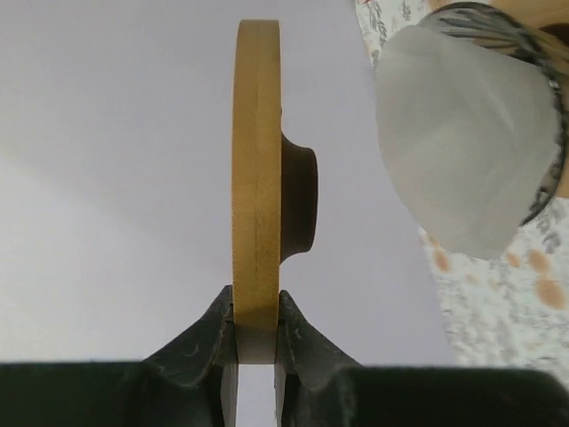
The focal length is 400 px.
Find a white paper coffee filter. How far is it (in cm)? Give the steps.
Position in the image: (445, 134)
Edge pixels: (424, 228), (489, 50)
Size in the image = √((489 - 424)² + (228 - 50)²) = 189 px
Actual size ≈ 9.2 cm
Distance from the camera = focal length · actual size / size in the image = 400 · 9.2 / 189 = 19.5 cm
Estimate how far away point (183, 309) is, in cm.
61.7
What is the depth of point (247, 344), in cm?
10.3
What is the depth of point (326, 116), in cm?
61.0
